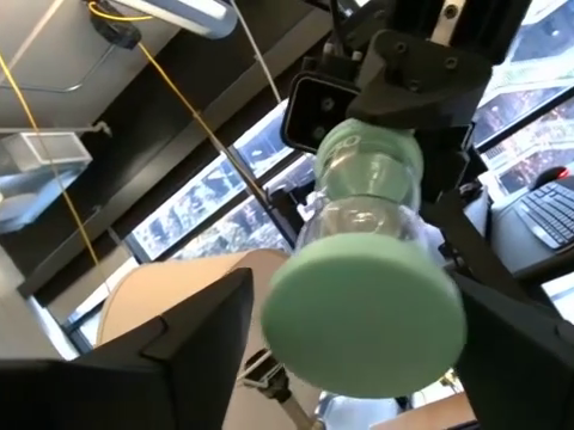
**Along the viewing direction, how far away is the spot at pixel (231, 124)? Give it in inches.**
137.3 inches.

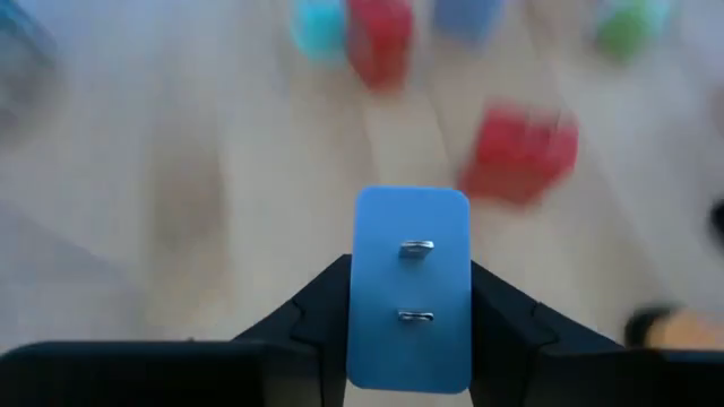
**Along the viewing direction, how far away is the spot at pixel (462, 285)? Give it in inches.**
3.3 inches.

